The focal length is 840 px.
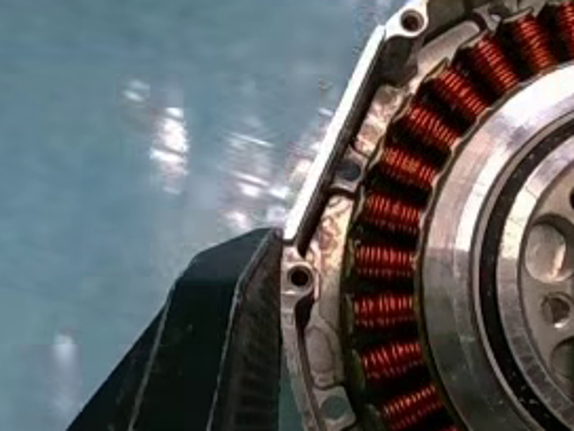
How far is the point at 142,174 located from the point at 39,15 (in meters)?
0.03

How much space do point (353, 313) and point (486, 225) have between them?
0.067 feet

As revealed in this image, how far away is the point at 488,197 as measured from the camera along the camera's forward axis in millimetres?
104

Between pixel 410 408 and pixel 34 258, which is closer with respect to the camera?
pixel 410 408

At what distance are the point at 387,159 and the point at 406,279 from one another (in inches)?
0.63

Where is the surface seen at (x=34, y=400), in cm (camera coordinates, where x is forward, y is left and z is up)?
(12.4, 3.6, -2.7)

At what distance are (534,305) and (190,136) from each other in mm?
60

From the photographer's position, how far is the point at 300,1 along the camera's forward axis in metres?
0.14

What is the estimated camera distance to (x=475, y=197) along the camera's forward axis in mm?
104

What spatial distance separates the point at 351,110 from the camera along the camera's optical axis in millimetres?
109

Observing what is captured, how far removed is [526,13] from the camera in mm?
112

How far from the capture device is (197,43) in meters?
0.14

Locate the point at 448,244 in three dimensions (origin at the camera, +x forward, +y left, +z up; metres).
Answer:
(0.104, -0.021, -0.004)

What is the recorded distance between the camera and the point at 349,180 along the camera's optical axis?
11.2cm

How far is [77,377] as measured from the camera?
0.410 feet

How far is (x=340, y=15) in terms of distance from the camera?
0.14m

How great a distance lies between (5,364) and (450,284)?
0.07 meters

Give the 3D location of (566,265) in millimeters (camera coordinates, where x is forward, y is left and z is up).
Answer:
(104, -36, -6)

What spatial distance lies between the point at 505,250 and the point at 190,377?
0.05m

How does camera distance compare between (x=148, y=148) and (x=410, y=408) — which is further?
(x=148, y=148)
